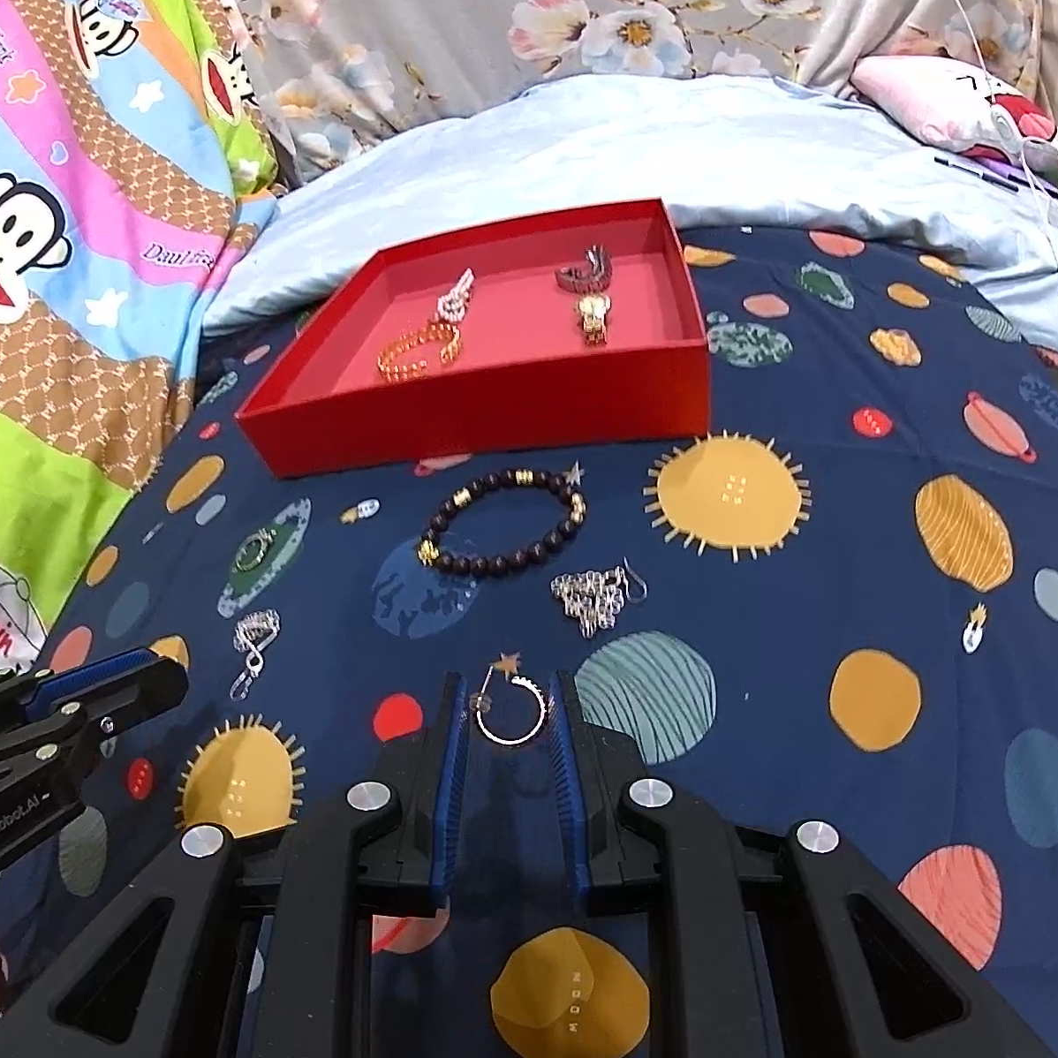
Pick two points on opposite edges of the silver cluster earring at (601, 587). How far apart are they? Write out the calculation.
Real size: about 3.0 cm
Endpoints: (568, 616), (628, 566)
Size in the image = sqrt((628 - 568)^2 + (616 - 566)^2) = 78 px
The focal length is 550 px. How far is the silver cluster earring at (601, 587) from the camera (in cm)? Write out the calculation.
Depth = focal length * real size / size in the image = 550 * 3.0 / 78 = 21.2 cm
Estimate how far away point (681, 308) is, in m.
0.297
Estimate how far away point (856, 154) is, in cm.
44.2
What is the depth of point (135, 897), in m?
0.049
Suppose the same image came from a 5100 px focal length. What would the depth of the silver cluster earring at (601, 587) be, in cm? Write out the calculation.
Depth = focal length * real size / size in the image = 5100 * 3.0 / 78 = 196.2 cm
